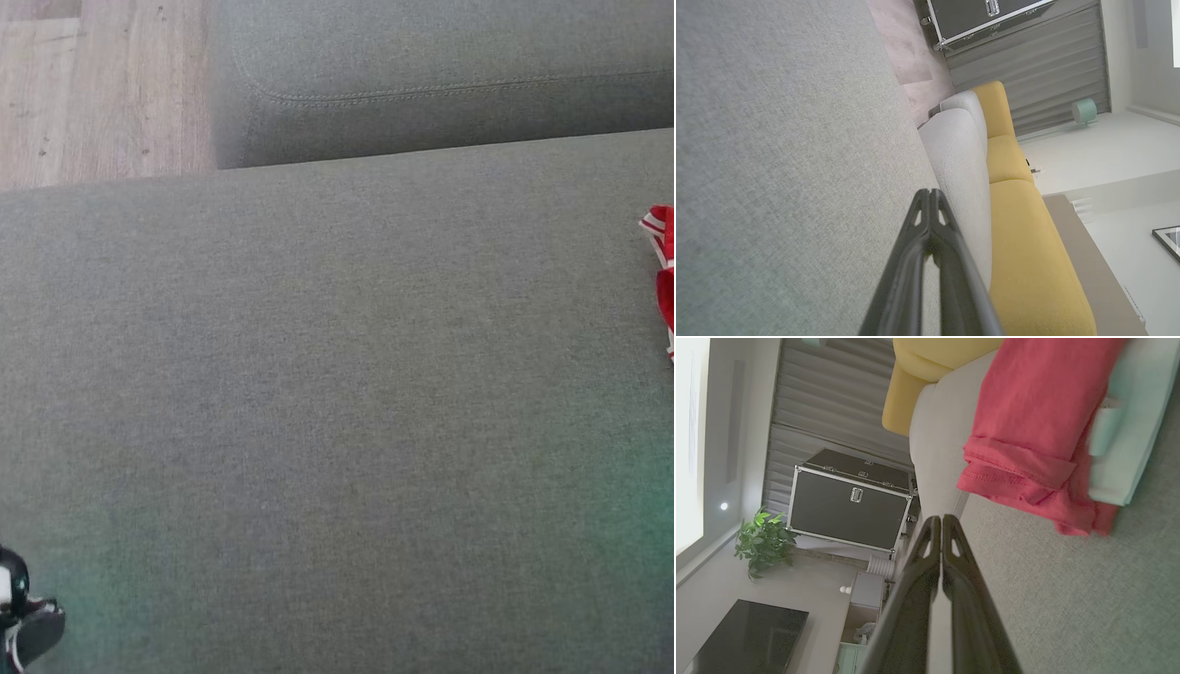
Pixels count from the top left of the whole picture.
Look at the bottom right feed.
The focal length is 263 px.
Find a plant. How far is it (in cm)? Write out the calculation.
Position in the image: (763, 540)
Endpoints: (750, 521), (777, 565)
Apparent size = sqrt((777 - 750)^2 + (565 - 521)^2) = 52 px
True size: about 61.9 cm
Distance = focal length * true size / apparent size = 263 * 61.9 / 52 = 313.1 cm
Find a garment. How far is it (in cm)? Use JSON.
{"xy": [1051, 412], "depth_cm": 14.6}
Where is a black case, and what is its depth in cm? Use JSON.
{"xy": [847, 500], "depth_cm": 267.7}
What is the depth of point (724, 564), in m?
3.008
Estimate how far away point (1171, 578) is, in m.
0.117
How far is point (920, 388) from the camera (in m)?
2.579
